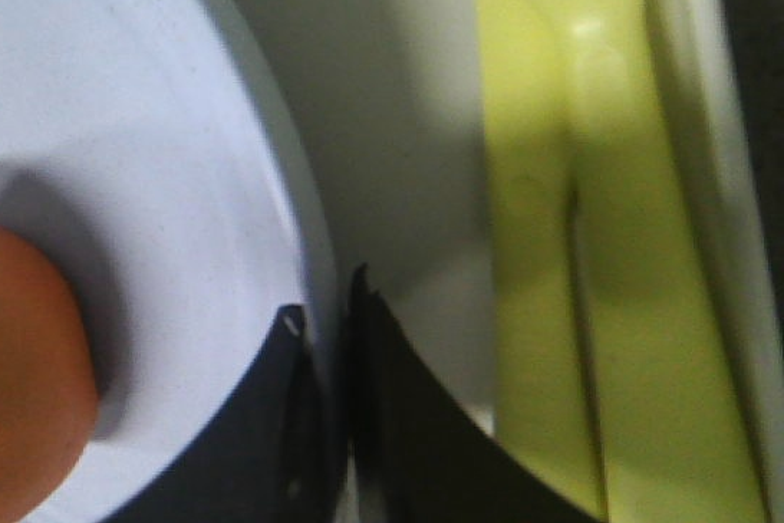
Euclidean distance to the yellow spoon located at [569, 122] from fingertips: 0.052 m
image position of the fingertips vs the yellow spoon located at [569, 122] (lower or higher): lower
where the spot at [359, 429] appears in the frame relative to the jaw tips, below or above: below
